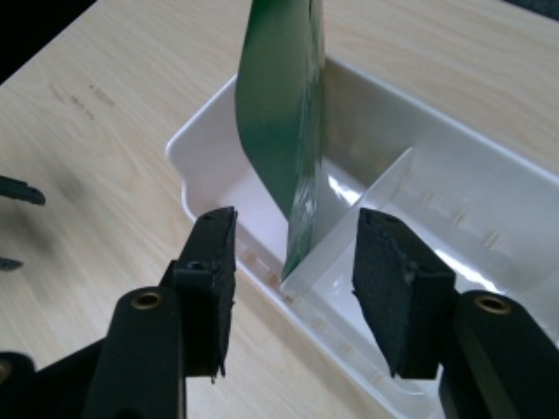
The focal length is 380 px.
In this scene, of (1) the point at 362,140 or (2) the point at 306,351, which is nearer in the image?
(2) the point at 306,351

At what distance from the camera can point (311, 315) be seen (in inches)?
11.03

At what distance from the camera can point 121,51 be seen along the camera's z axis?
0.438 m

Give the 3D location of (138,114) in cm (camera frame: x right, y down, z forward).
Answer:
(-14.9, -10.1, 39.4)

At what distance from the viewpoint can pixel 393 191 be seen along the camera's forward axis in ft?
0.960

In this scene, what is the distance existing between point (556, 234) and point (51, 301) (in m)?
0.384

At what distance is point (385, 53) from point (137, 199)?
27.2 centimetres

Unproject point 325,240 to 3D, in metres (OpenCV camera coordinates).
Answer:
(0.029, 0.019, 0.240)

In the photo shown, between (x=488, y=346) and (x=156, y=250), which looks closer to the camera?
(x=488, y=346)

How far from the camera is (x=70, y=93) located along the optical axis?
42.9cm

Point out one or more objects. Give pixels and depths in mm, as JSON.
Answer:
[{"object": "bin", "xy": [500, 164], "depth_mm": 214}, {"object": "divider", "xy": [338, 240], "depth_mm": 264}]

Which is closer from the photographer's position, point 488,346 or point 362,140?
point 488,346

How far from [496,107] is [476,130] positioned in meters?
0.027

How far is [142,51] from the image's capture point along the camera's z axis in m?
0.430

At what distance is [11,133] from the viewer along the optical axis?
42.6 cm

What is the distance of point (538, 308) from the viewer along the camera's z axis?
24.9cm

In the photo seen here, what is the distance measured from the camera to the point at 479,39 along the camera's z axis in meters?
0.347

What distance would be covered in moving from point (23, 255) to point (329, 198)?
30.0cm
